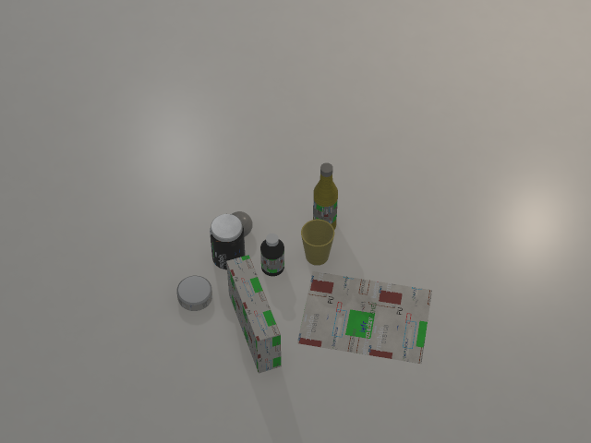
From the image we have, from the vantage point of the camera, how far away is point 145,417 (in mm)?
2752

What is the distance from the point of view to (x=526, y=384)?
280.4 cm

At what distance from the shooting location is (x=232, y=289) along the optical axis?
286.4 cm

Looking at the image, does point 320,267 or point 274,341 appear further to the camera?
point 320,267

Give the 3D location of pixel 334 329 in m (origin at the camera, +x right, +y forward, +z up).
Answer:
(0.094, 2.891, -0.257)

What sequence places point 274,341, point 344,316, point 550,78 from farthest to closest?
point 550,78 > point 344,316 > point 274,341

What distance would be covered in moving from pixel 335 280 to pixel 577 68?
3.265ft

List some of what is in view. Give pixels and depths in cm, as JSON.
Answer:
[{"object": "bottle", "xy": [326, 197], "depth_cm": 293.9}]

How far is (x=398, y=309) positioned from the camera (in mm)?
2924

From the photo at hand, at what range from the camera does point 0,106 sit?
10.858 feet

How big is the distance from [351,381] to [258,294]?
29.9cm

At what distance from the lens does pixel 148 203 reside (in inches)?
122.58

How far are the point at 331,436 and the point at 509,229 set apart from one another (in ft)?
2.420

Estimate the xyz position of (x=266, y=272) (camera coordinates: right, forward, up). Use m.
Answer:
(-0.072, 2.976, -0.126)

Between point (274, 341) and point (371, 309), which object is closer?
point (274, 341)

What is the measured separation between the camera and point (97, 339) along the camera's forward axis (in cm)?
287.4

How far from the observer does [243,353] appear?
285.1cm

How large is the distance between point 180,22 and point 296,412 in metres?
1.299
